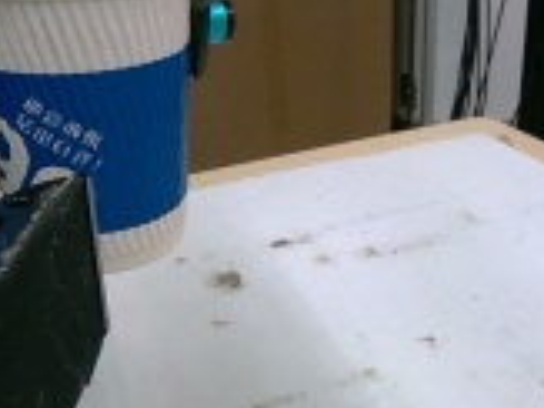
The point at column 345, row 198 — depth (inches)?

25.7 inches from the camera.

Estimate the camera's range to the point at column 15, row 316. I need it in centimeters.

Around 8.0 centimeters.

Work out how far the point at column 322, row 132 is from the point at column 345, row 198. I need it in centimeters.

Roughly 162.0 centimeters in a straight line.

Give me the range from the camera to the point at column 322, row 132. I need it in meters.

2.255 meters or so.

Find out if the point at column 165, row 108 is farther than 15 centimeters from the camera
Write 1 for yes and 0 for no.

1

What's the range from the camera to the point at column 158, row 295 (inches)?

About 20.4 inches.

